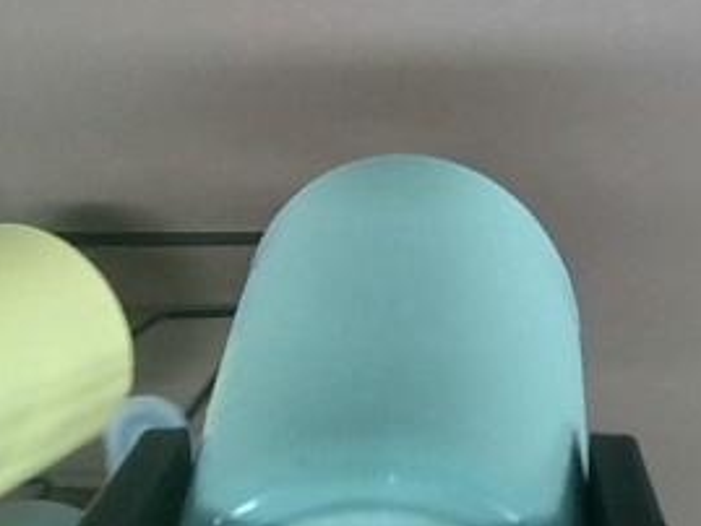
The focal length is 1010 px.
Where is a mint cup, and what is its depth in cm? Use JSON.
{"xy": [381, 454], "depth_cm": 12.9}
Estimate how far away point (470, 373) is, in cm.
14.7
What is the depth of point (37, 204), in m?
0.391
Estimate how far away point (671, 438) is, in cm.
39.7
